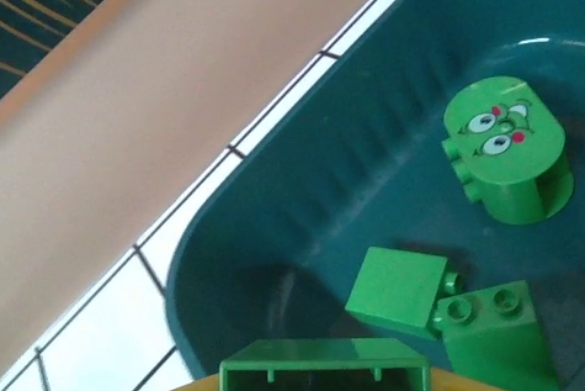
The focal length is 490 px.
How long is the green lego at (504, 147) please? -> It's about 6.8 centimetres long.
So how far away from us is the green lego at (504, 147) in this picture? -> Somewhere near 19.6 centimetres.
